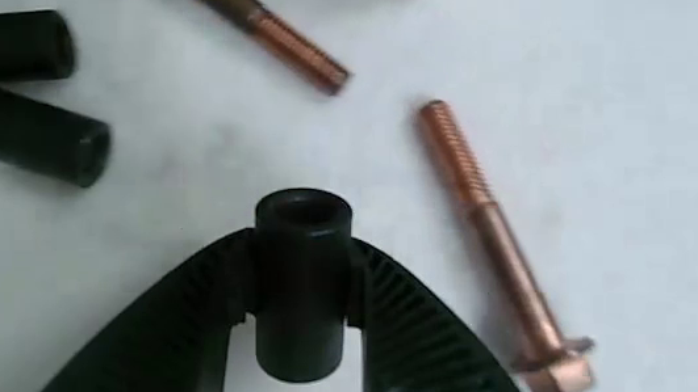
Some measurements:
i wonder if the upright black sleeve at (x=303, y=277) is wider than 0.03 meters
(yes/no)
no
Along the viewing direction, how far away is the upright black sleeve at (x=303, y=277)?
119 millimeters
